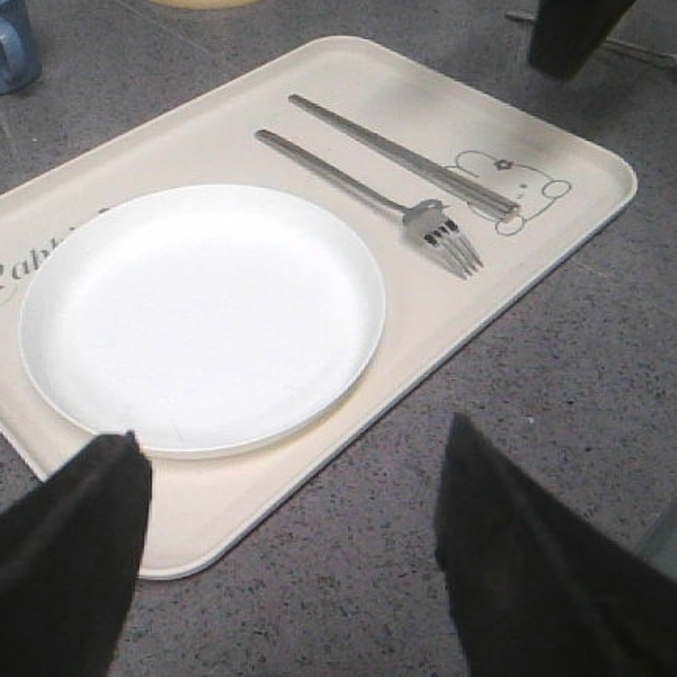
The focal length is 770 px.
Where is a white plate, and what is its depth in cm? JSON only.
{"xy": [204, 317], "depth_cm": 40.4}
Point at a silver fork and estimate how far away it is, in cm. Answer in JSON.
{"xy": [427, 223], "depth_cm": 43.6}
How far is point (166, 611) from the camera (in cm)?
30.4
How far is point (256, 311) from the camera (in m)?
0.407
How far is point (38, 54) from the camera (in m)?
0.608
